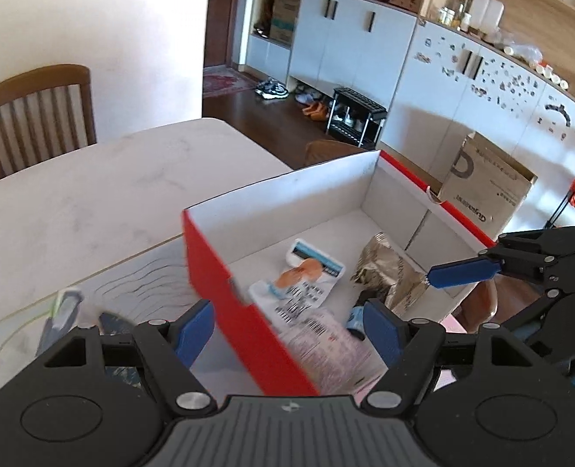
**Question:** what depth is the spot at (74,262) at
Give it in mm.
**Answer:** Close to 344 millimetres.

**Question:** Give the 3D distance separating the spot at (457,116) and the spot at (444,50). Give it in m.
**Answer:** roughly 0.391 metres

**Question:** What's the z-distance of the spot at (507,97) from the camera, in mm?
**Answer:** Approximately 1309 millimetres.

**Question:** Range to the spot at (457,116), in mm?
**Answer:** I'd estimate 1590 millimetres.

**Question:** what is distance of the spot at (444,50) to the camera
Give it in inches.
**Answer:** Maybe 57.8 inches.

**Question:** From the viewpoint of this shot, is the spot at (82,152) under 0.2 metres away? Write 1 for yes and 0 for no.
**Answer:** 0

